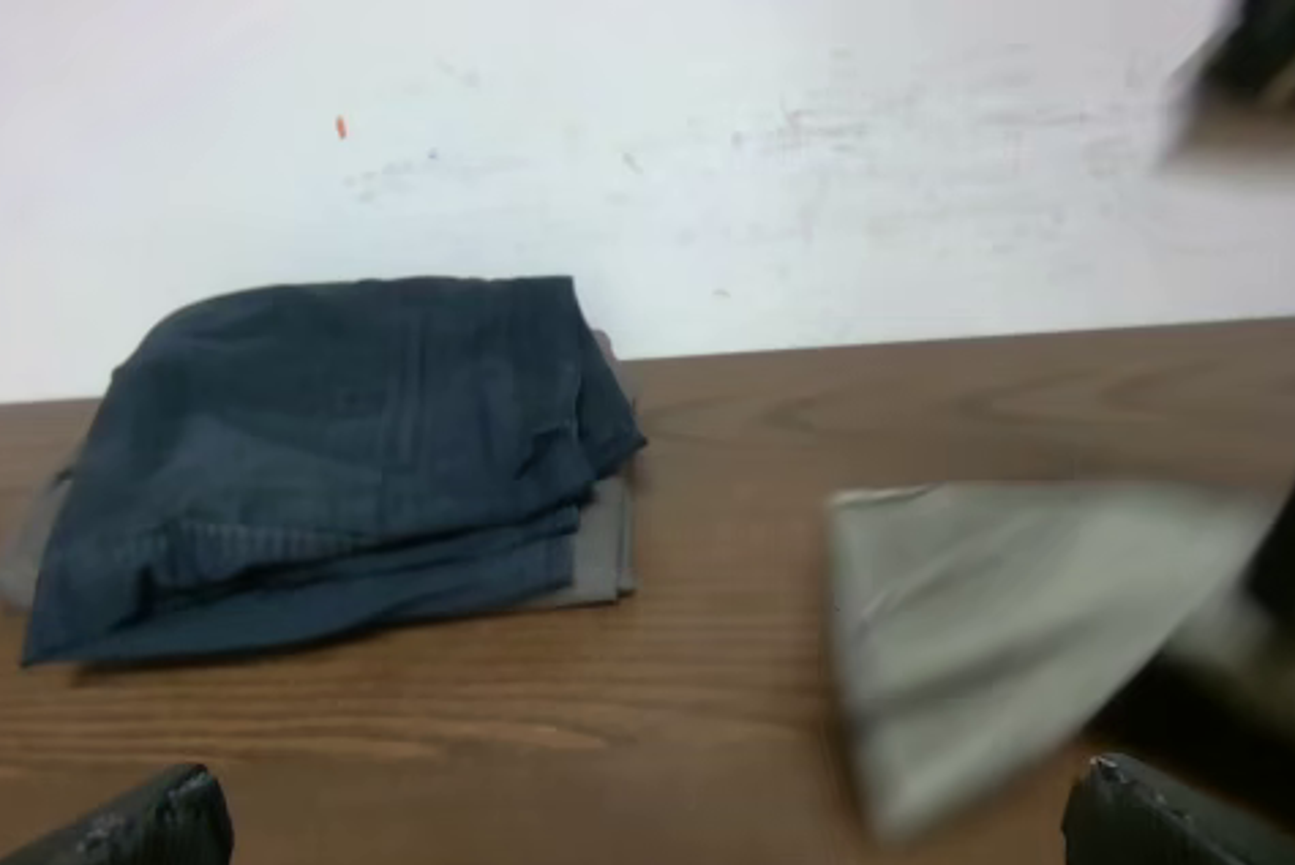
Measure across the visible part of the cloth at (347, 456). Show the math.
Physical size ≈ 26.1 cm
Edge pixels: (69, 495), (634, 417)
Apparent size = √((634 − 69)² + (495 − 417)²) = 570 px
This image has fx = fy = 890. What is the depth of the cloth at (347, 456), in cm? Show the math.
Distance from the camera = focal length × physical size ÷ apparent size = 890 × 26.1 ÷ 570 = 40.8 cm
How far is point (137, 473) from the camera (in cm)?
39.7
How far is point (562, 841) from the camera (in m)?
0.289
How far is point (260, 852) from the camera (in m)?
0.294
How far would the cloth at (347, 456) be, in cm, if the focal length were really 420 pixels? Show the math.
Distance from the camera = focal length × physical size ÷ apparent size = 420 × 26.1 ÷ 570 = 19.2 cm
